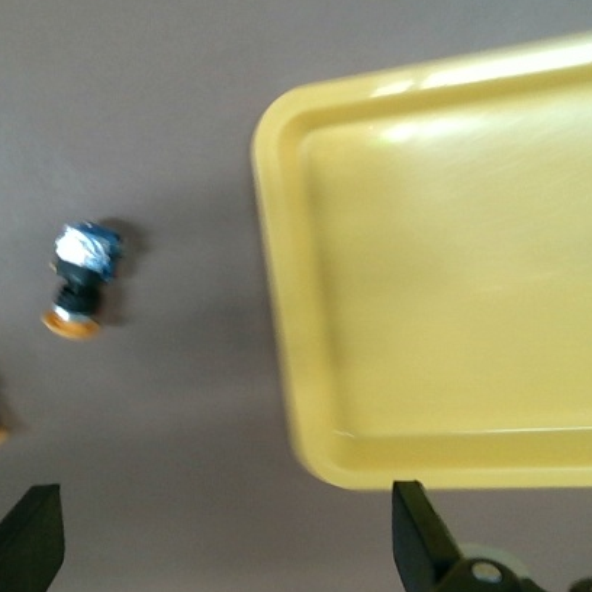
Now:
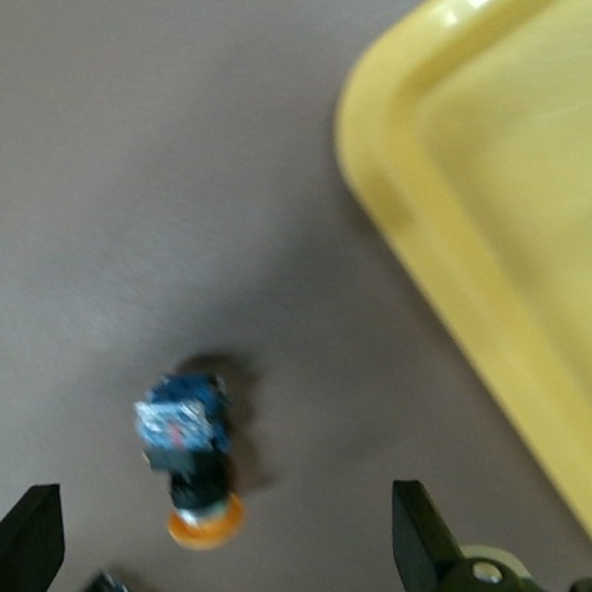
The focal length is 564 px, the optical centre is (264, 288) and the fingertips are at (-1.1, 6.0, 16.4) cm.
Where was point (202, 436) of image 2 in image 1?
[100, 263]
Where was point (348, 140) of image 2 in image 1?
[260, 131]
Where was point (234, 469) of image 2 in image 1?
[104, 303]
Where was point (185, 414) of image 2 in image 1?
[95, 245]
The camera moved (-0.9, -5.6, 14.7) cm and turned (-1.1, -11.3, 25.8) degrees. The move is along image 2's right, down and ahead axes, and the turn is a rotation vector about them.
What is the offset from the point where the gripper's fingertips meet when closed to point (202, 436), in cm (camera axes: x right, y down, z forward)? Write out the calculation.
Same point in image 1: (100, 263)
Lens distortion: small
Without the rotation = (100, 263) rotated by (1.1, 11.3, -25.8) degrees = (215, 301)
Shift in y = 301 - 436 = -135 px
Pixels from centre = 301 - 288 = 13 px
Depth = (focal length * move down - pixels from centre * move ahead) / shift = (564 * (-5.6) - 13 * 14.7) / (-135) = (-3158.4 - 191.1) / (-135) = -3349.5 / (-135) = 24.8 cm
Right of the camera = (x - centre x) * depth / focal length = (202 - 264) * 24.8 / 564 = -2.7 cm
Down from the camera = (y - centre y) * depth / focal length = (436 - 288) * 24.8 / 564 = 6.5 cm
From the fingertips = (right, down, depth) - fingertips = (-2.7, 6.5, 24.8) - (-1.1, 6.0, 16.4) = (-1.6, 0.5, 8.4) cm
Between the fingers? no
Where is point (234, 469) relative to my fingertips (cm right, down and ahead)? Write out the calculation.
Same point in image 1: (104, 303)
Lens distortion: small
Without the rotation = (104, 303) rotated by (1.1, 11.3, -25.8) degrees = (235, 334)
Shift in y = 334 - 469 = -135 px
Pixels from centre = 334 - 288 = 46 px
Depth = (focal length * move down - pixels from centre * move ahead) / shift = (564 * (-5.6) - 46 * 14.7) / (-135) = (-3158.4 - 676.2) / (-135) = -3834.6 / (-135) = 28.4 cm
Right of the camera = (x - centre x) * depth / focal length = (234 - 264) * 28.4 / 564 = -1.5 cm
Down from the camera = (y - centre y) * depth / focal length = (469 - 288) * 28.4 / 564 = 9.1 cm
From the fingertips = (right, down, depth) - fingertips = (-1.5, 9.1, 28.4) - (-1.1, 6.0, 16.4) = (-0.4, 3.1, 12.0) cm
Between the fingers? no
